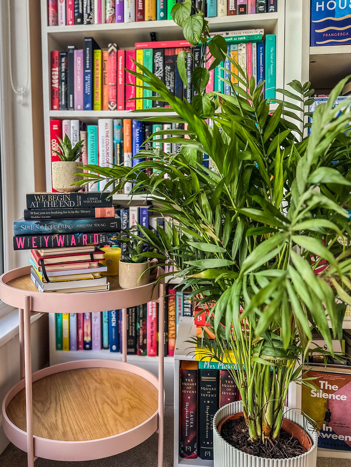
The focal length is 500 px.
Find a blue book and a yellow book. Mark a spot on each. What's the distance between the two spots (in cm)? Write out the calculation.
Blue book: at (89, 71), depth ≈ 163.8 cm
Yellow book: at (98, 79), depth ≈ 165.0 cm
Gap in the image plane ≈ 3.6 cm
Depth gap = 165.0 − 163.8 = 1.2 cm
Total distance = √(gap in the image plane² + depth gap²) = √(3.6² + 1.2²) = 3.8 cm
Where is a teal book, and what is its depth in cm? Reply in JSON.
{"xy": [270, 66], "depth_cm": 156.1}
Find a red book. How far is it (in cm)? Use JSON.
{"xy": [188, 409], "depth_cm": 142.4}
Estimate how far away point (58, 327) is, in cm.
173.3
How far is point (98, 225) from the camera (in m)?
1.27
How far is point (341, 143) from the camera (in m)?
1.06
